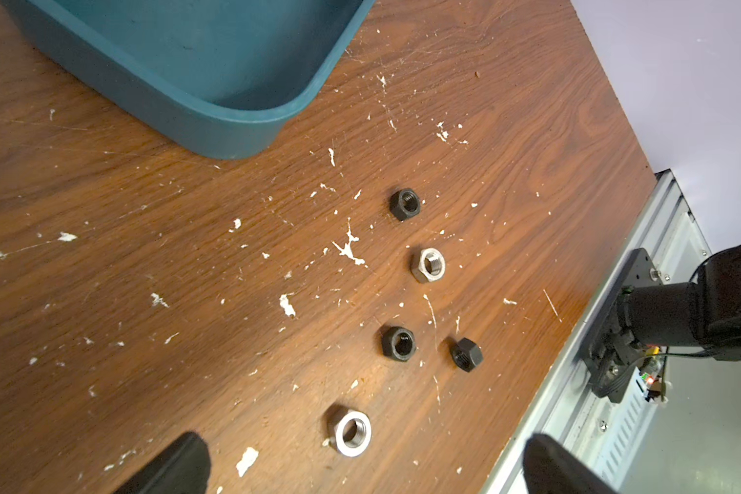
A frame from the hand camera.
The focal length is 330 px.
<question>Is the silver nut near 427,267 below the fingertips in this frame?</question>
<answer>no</answer>
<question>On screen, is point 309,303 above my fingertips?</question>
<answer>yes</answer>
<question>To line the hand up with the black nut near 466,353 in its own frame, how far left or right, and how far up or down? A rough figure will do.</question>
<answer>right: 8 cm / down: 9 cm</answer>
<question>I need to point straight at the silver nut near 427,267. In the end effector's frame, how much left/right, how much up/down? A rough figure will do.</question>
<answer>right: 5 cm / down: 4 cm</answer>
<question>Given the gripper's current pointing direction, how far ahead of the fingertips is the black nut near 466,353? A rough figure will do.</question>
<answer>about 13 cm</answer>
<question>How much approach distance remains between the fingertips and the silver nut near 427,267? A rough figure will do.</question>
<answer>about 17 cm</answer>
